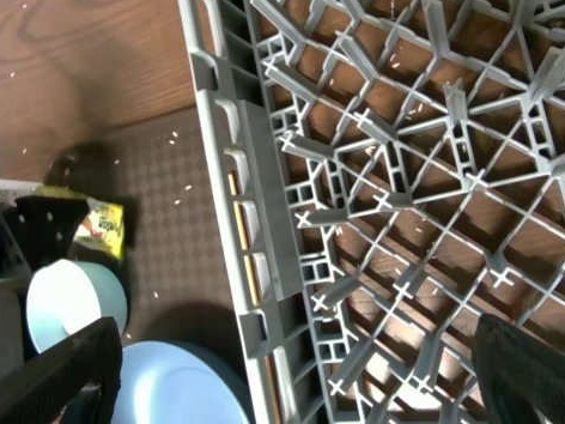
> What about the light blue cup at 77,294, within 260 millimetres of the jaw tips?
no
